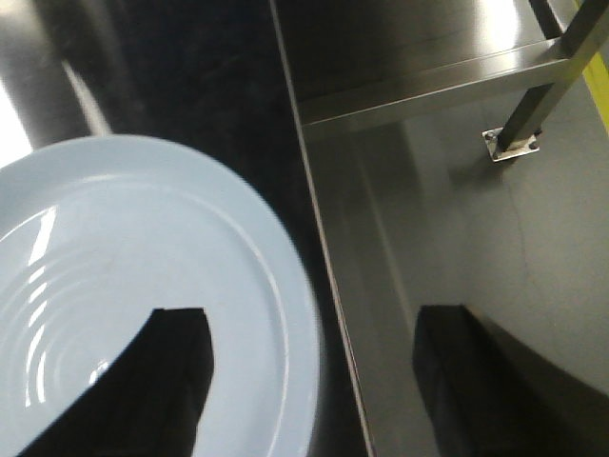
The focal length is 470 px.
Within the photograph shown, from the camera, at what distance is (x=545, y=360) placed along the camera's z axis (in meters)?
0.087

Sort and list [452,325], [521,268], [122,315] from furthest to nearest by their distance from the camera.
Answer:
[521,268]
[122,315]
[452,325]

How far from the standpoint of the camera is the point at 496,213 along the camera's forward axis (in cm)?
99.9

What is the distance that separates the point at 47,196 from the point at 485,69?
61.2 cm

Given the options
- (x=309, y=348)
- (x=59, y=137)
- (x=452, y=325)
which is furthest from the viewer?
(x=59, y=137)

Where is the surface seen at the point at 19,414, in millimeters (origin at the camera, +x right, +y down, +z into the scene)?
(-116, 81, 192)

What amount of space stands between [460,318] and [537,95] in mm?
764

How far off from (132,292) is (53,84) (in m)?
0.122

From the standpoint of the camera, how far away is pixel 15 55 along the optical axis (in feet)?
0.836

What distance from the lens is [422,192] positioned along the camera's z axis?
103.6cm

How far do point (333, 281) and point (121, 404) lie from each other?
0.124 m

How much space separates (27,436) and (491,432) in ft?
0.618

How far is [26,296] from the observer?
20.8 cm

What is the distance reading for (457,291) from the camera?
3.138 feet

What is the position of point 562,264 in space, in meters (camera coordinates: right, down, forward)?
(0.500, 0.100, 0.948)

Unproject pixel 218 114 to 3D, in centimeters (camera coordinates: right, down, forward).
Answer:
(-4.2, -4.7, 22.7)

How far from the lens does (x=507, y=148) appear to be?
930 mm

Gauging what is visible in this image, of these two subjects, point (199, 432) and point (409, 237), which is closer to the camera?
point (199, 432)

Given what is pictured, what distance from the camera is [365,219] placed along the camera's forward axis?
1.033 meters

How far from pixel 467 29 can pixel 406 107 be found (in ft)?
0.517

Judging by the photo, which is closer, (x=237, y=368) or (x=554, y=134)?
(x=237, y=368)

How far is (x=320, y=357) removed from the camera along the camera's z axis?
0.614 ft

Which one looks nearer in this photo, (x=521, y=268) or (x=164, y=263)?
(x=164, y=263)
